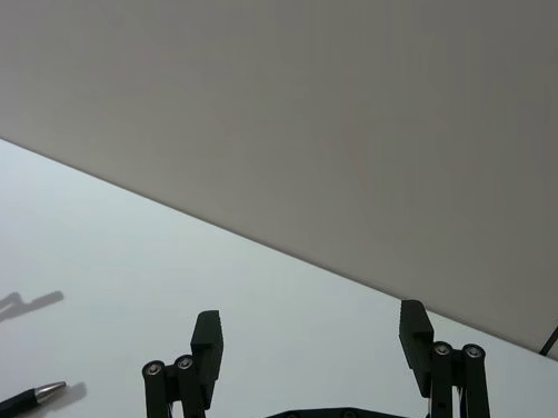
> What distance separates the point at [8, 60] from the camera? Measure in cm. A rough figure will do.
That's 43 cm.
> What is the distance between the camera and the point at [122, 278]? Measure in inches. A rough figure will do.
About 14 in from the camera.
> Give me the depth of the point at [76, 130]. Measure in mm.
Approximately 439 mm.
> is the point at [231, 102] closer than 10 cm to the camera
No
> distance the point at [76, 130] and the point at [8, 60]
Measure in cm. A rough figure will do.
Just about 9 cm.
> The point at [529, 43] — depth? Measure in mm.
The depth is 199 mm.
